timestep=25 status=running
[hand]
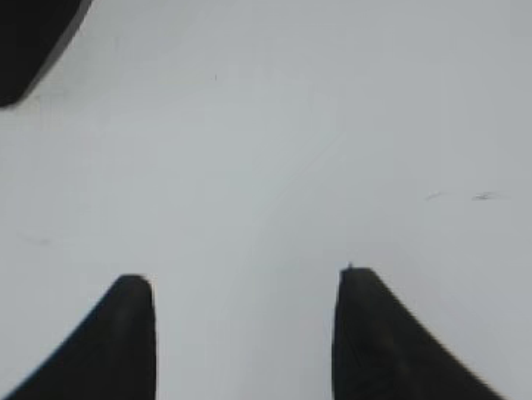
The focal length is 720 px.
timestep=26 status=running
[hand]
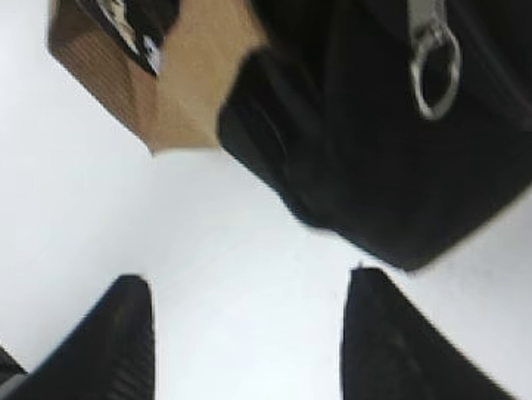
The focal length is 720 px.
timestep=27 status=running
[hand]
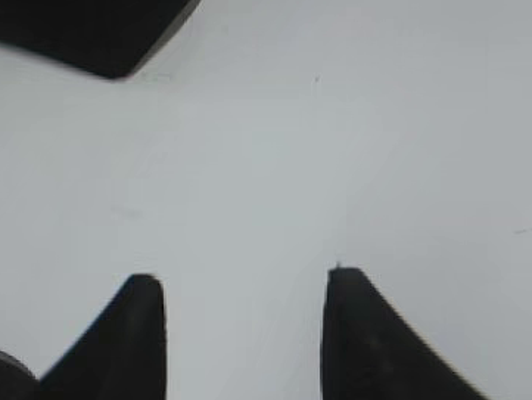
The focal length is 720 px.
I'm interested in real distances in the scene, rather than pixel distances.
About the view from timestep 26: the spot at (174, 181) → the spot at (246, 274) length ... 6.0 cm
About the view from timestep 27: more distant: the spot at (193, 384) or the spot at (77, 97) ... the spot at (77, 97)
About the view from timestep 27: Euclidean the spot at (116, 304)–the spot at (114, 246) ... 27.4 cm
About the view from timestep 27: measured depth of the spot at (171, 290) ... 36.0 cm
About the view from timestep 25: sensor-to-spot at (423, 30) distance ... 47.2 cm
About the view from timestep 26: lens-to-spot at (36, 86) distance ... 39.6 cm
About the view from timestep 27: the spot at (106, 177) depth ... 39.5 cm
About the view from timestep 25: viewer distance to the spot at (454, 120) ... 43.1 cm
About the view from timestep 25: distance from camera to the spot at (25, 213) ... 38.1 cm
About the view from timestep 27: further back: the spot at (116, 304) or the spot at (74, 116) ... the spot at (74, 116)
